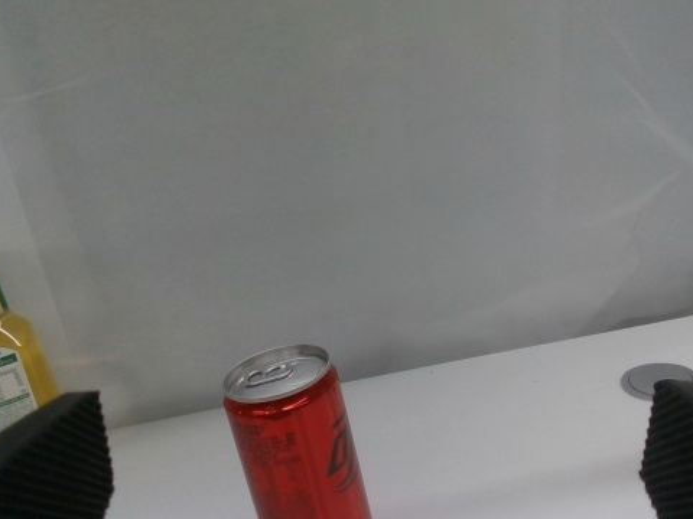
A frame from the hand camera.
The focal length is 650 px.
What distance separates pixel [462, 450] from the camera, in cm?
about 47.8 cm
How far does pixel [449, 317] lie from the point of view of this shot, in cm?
about 63.0 cm
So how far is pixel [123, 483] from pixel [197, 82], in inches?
about 13.3 in
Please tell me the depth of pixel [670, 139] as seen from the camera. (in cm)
about 59.6 cm
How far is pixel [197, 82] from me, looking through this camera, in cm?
about 55.2 cm
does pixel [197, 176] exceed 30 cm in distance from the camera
yep
